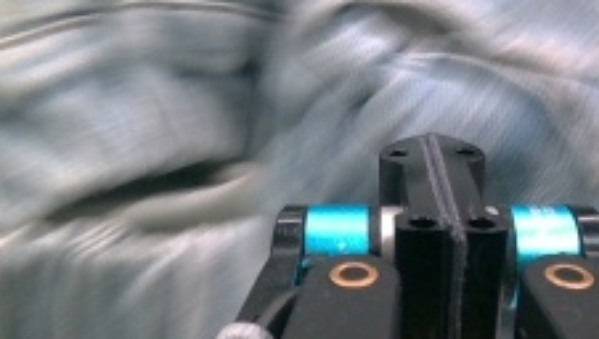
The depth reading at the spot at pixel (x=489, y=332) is 8.6 centimeters.
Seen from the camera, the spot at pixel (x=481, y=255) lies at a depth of 8.3 centimeters.
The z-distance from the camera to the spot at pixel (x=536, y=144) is 16.0 centimeters.
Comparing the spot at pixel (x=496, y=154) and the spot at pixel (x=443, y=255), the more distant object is the spot at pixel (x=496, y=154).
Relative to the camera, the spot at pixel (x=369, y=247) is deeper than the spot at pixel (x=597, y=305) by 2.6 centimeters.
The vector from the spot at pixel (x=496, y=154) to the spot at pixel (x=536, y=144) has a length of 1.2 centimeters.
